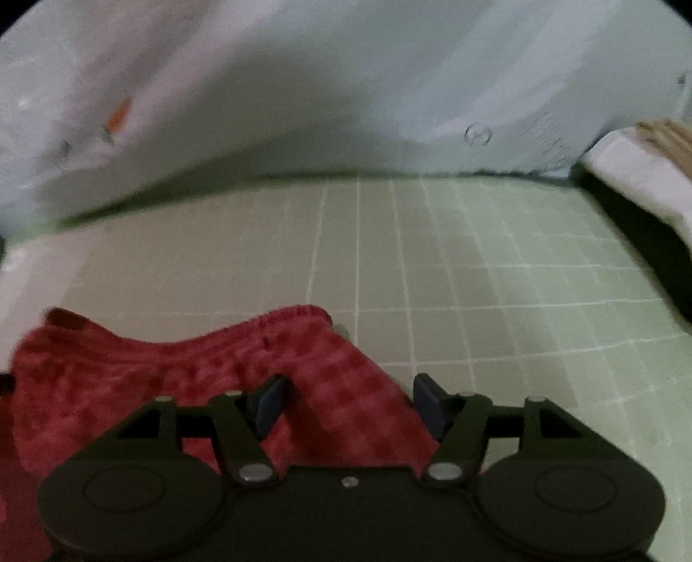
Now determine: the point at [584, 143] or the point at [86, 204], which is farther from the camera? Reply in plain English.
The point at [86, 204], it's more distant.
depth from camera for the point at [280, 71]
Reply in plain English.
Its depth is about 26.4 cm.
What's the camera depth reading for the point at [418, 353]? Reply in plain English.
Its depth is about 21.3 cm.
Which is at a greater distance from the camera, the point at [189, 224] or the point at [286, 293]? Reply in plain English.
Looks like the point at [189, 224].
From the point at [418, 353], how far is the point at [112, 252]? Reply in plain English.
approx 38.5 cm
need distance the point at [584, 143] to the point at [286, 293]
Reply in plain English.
About 41.4 cm apart.
